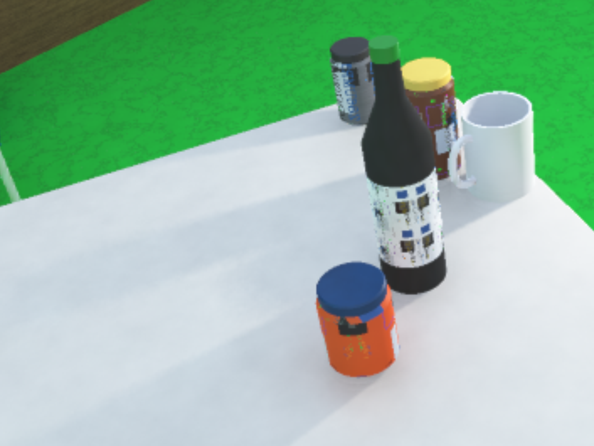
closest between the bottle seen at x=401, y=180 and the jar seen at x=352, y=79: The bottle.
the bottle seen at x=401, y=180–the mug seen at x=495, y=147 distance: 20.8 centimetres.
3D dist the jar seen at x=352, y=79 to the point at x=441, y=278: 38.5 centimetres.
